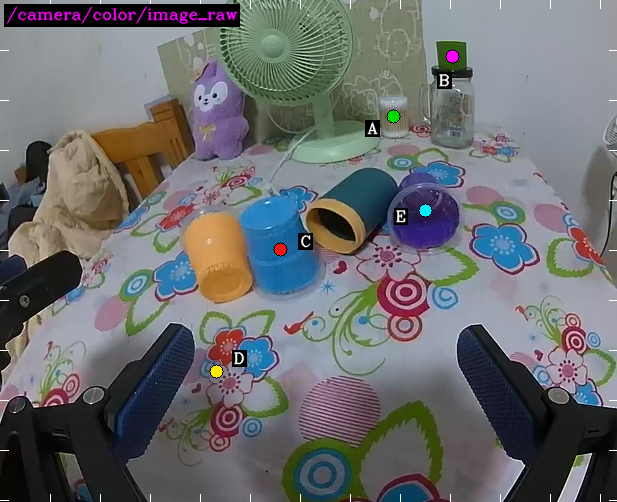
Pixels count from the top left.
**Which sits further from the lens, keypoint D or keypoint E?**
keypoint E

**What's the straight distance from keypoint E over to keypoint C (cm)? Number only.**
16.5

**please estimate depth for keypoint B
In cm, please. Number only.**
40.4

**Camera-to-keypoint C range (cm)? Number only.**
28.0

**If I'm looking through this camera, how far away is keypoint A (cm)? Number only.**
54.6

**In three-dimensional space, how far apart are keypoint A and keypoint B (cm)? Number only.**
17.0

